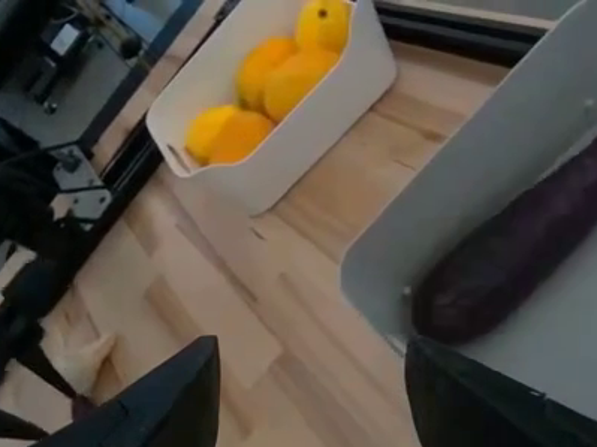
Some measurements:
> Say how the jaws should travel, in their own frame, to arrive at the yellow round fruit at [322, 32]. [metres]
Right 0.028 metres / up 0.099 metres / forward 0.331 metres
